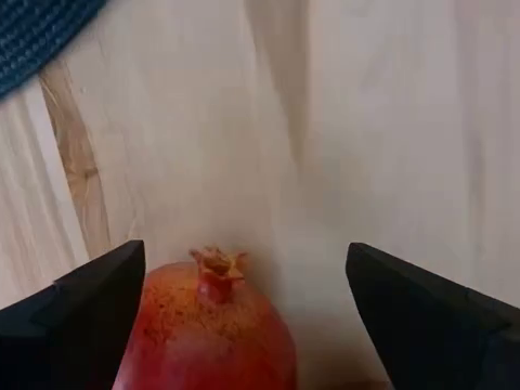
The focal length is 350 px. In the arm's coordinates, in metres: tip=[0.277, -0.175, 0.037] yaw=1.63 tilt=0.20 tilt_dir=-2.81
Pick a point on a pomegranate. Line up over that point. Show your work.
Pomegranate: pixel (209, 326)
Going straight down, the gripper lands at: (249, 219)
Offset right in the image ≈ -0.014 m
Offset up in the image ≈ -0.025 m
Image right, in the arm's axes = (cos(yaw), sin(yaw)) = (cos(1.63), sin(1.63)) = (-0.059, 0.998)
Image up, in the arm's axes = (-sin(yaw), cos(yaw)) = (-0.998, -0.059)
Move = offset right · image right + offset up · image up = -0.014 · (-0.059, 0.998) + (-0.025) · (-0.998, -0.059) = (0.026, -0.012) m
Target = tip + move = (0.277, -0.175) + (0.026, -0.012) = (0.303, -0.187) m
Length of the move = √(0.026² + (-0.012)²) = 0.029 m
Lined up to begin with (within 0.02 m)? 0.029 ≥ 0.02, so no
